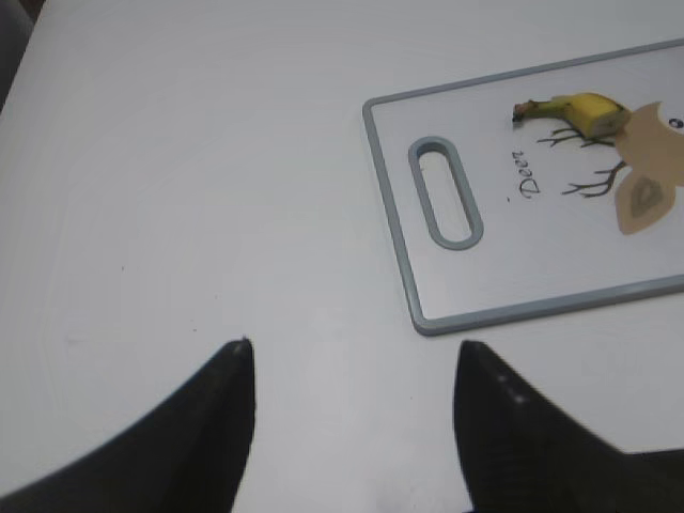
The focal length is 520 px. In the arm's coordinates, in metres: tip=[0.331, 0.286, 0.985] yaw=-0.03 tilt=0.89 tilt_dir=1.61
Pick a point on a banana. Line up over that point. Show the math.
Banana: pixel (596, 117)
Where the gripper would land: (379, 483)
Gap right in the image ~ 0.172 m
Gap up in the image ~ 0.250 m
Image right, in the arm's axes = (cos(yaw), sin(yaw)) = (cos(-0.03), sin(-0.03)) = (1.000, -0.030)
Image up, in the arm's axes = (-sin(yaw), cos(yaw)) = (0.030, 1.000)
Move = gap right * image right + gap up * image up = 0.172 * (1.000, -0.030) + 0.250 * (0.030, 1.000) = (0.179, 0.245) m
Goal = tip + move = (0.331, 0.286) + (0.179, 0.245) = (0.510, 0.531) m
Length of the move = sqrt(0.179**2 + 0.245**2) = 0.303 m
Lined up before moving (within 0.02 m)? 0.303 >= 0.02, so no
